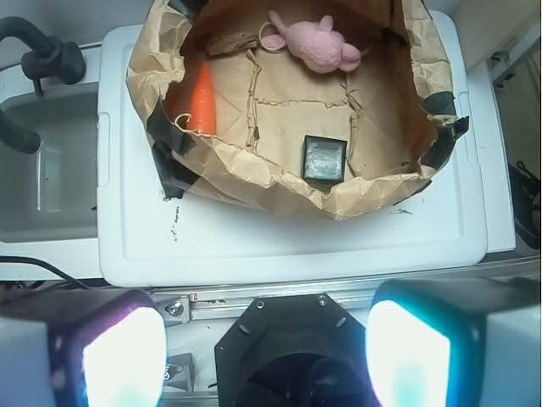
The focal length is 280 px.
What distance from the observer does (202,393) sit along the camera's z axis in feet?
0.937

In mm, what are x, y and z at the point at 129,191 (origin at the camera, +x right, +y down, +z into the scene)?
(-140, -18, 303)

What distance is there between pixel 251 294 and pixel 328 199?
155mm

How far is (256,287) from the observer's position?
29.0 centimetres

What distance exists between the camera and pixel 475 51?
27.4 cm

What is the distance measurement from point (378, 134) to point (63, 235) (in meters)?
0.367

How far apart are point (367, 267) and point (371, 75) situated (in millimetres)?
208

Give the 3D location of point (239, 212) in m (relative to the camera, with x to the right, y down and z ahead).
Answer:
(-0.019, 0.005, 0.298)

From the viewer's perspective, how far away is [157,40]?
0.203 m

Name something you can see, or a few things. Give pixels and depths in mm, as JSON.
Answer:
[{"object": "brown paper basket", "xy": [254, 182], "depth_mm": 183}]

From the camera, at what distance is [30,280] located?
0.301 m

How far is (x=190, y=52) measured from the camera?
11.99 inches

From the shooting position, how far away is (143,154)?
0.306 m

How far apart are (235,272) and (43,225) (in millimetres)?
229

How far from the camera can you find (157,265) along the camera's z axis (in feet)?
0.968
